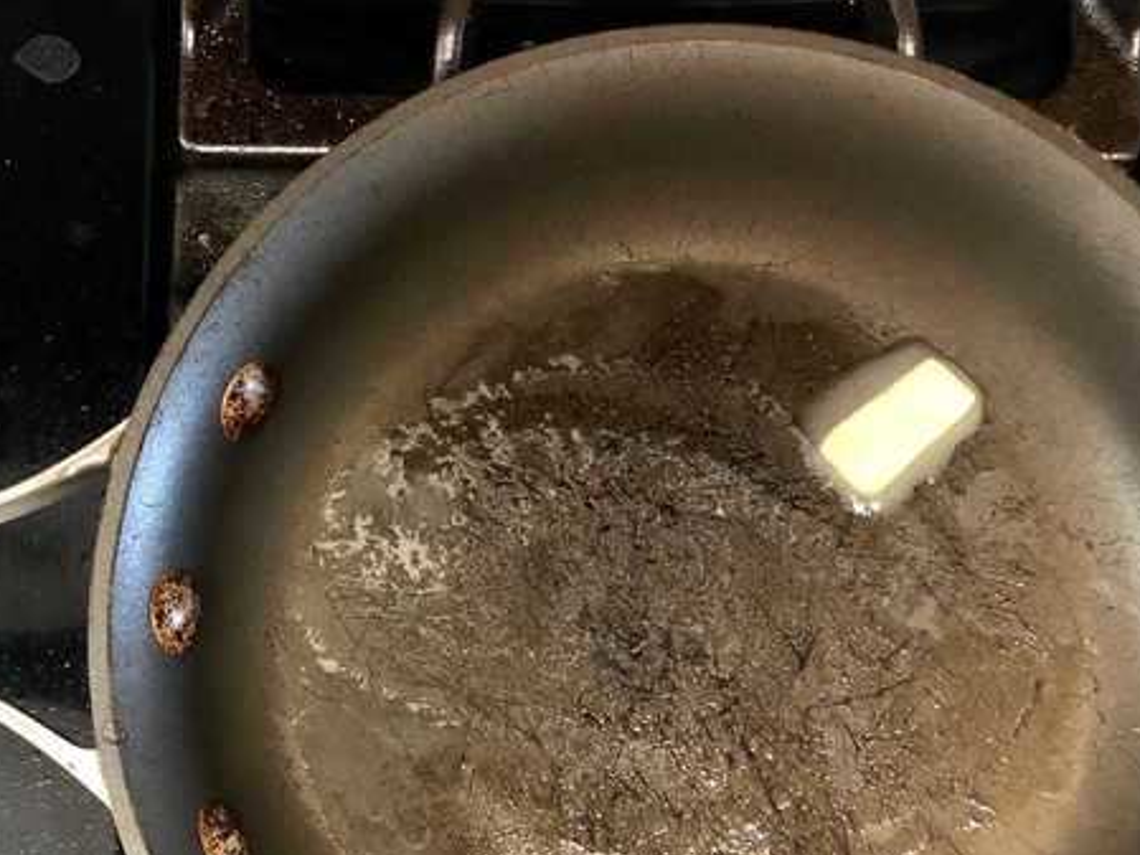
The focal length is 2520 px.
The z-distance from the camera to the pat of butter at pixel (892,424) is 52.4 cm.
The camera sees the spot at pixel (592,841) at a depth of 52.6 cm.
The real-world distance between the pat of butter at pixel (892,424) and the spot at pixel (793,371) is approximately 2.8 cm.
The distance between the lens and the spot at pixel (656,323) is 54.3 cm.
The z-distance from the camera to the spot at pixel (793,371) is 54.1 cm.
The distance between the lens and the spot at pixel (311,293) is 51.3 cm.
